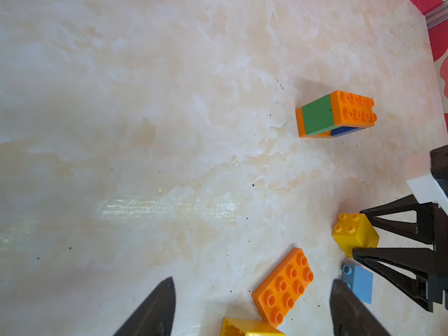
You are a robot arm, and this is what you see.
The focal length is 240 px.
So how long's the orange brick at (280,291)?
[1] 0.063 m
[2] 0.090 m
Answer: 1
For my lab report, what is the width of the green lego brick at (318,115)?
[1] 0.033 m
[2] 0.018 m
Answer: 1
